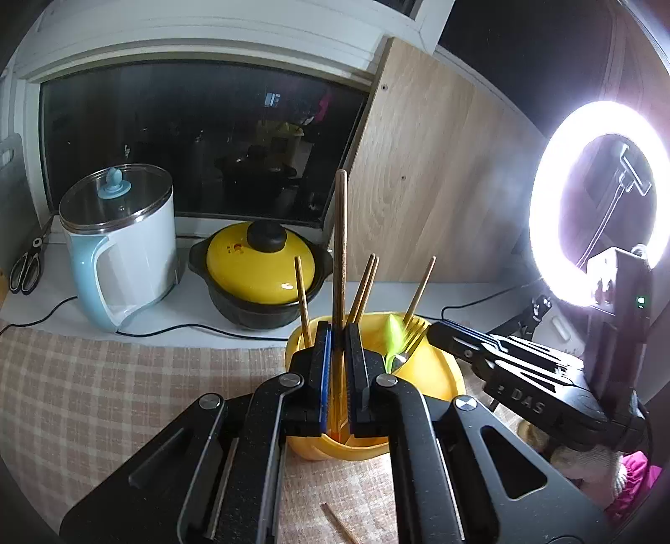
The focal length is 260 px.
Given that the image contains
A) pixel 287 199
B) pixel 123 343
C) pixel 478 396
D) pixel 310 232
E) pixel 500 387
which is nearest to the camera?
pixel 500 387

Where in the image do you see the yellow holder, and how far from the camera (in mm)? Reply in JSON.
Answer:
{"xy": [444, 377], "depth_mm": 202}

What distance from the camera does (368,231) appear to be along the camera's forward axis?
414mm

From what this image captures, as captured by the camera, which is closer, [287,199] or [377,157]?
[377,157]

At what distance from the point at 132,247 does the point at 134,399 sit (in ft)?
0.552

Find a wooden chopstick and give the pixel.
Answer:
[340, 251]

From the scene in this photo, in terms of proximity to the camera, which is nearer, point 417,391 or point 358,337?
point 417,391

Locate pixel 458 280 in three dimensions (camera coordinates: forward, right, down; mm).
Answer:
(585, 300, 37)

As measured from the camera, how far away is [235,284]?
0.271m

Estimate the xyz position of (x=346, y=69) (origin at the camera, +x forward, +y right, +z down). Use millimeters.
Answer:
(285, 15, -273)

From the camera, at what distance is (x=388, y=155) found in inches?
13.62

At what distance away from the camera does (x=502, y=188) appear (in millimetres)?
455

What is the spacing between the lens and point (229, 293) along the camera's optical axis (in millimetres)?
271

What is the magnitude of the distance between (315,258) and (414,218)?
0.629ft

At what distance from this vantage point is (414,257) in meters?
0.486

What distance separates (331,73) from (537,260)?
1.187ft

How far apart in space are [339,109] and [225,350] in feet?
1.304

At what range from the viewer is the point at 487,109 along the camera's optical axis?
13.23 inches

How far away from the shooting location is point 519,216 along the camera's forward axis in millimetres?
531
